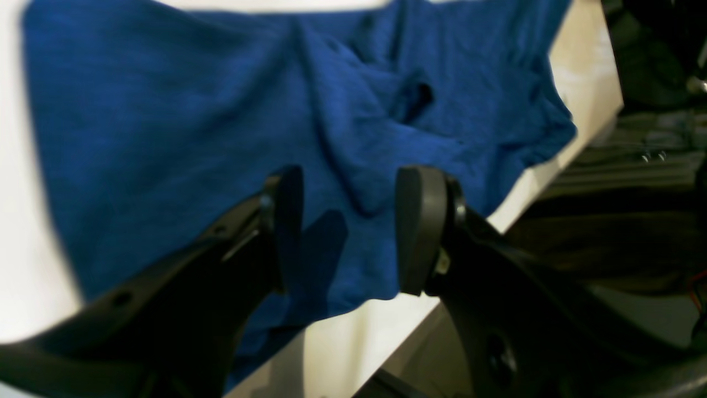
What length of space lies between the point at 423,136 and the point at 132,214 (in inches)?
6.87

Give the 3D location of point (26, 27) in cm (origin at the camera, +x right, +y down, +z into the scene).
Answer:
(-12.3, -6.4, 10.7)

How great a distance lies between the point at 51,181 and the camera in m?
0.110

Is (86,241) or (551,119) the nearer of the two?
(86,241)

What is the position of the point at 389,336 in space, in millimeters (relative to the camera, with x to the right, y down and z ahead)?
(21, 95, 211)

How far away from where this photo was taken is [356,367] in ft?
0.642

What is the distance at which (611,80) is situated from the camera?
0.484 m

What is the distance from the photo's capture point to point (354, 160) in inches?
6.98

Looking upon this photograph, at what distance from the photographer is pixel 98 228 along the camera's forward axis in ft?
0.389

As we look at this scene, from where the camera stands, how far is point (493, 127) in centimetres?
27.5

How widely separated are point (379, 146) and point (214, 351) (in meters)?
0.147

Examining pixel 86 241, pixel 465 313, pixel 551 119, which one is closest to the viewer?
pixel 465 313

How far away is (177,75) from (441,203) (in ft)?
0.421

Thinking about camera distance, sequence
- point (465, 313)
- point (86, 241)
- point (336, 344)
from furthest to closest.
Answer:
1. point (336, 344)
2. point (86, 241)
3. point (465, 313)

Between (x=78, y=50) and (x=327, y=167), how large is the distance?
11.6 centimetres

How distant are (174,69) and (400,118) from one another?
0.135 m

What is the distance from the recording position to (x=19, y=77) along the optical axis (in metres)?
0.107

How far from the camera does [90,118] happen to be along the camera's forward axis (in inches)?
4.57

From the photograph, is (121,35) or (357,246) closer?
(121,35)

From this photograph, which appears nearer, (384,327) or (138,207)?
(138,207)

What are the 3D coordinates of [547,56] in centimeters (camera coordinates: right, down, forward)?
(20.2, -15.6, 31.9)

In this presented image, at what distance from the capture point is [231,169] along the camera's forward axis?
0.147 meters
